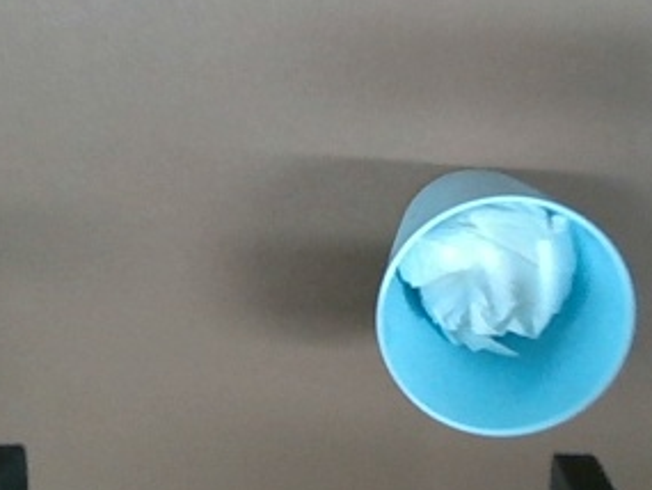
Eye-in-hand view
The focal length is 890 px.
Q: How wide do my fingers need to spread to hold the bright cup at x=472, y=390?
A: Best guess: 8.5 cm.
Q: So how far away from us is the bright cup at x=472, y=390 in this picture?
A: Depth: 29.7 cm.
